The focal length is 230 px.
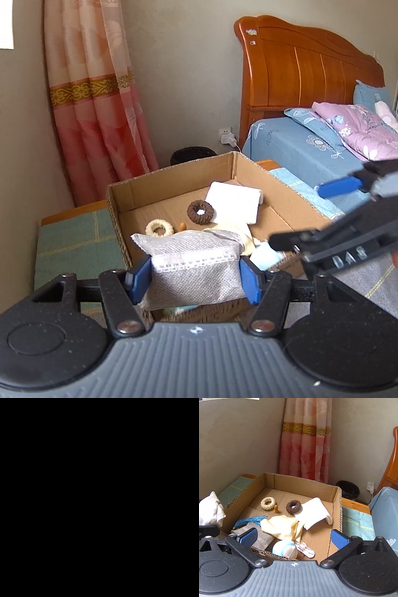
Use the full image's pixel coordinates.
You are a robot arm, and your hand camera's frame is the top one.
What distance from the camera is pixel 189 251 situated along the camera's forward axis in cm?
14.3

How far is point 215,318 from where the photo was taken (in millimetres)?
216

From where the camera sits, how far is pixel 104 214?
0.400m

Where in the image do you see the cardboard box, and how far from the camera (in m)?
(168, 181), 0.402 m

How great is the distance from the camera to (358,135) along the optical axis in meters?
0.868

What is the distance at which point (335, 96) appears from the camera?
1319 millimetres

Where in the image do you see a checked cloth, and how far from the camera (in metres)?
[76,242], 0.343 metres

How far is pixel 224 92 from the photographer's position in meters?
1.242

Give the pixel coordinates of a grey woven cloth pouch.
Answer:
[196, 263]

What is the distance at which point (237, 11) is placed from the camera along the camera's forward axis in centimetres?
96.3

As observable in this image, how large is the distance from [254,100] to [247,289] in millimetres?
1196

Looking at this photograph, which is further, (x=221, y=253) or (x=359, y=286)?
(x=359, y=286)

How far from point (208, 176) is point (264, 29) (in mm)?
1130

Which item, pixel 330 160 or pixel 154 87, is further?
pixel 154 87

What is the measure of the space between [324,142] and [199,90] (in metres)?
0.722

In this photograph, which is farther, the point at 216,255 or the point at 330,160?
the point at 330,160

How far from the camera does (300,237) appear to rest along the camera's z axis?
0.153 m

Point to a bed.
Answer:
(319,148)

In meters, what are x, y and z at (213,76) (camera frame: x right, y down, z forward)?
(0.085, -0.693, 1.161)

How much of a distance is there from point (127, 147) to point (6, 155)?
0.531 meters

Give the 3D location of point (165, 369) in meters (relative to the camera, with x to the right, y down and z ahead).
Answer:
(-0.008, 0.040, 0.042)
